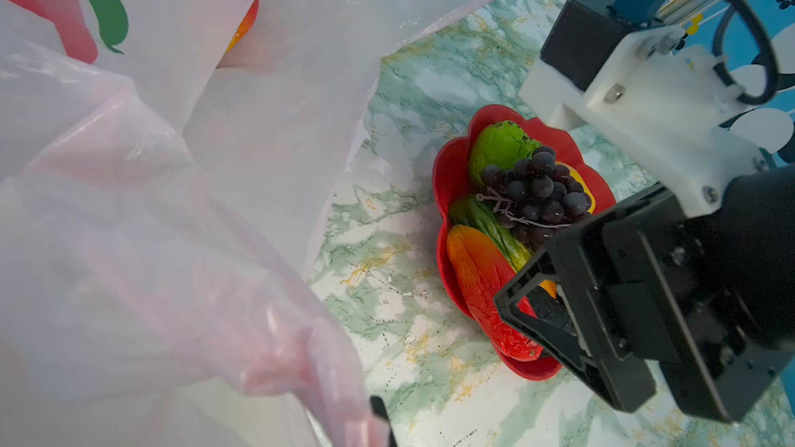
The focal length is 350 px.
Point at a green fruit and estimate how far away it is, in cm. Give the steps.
Position in the image: (503, 144)
Opposite edges: (483, 129), (509, 168)
Apparent size = √((509 − 483)² + (168 − 129)²) = 47 px
Actual size ≈ 4.4 cm
Depth = focal length × actual size / apparent size = 350 × 4.4 / 47 = 32.8 cm
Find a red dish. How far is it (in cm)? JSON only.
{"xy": [452, 185], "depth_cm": 35.2}
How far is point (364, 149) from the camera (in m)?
0.340
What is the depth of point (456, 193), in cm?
35.6
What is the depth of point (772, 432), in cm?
47.9
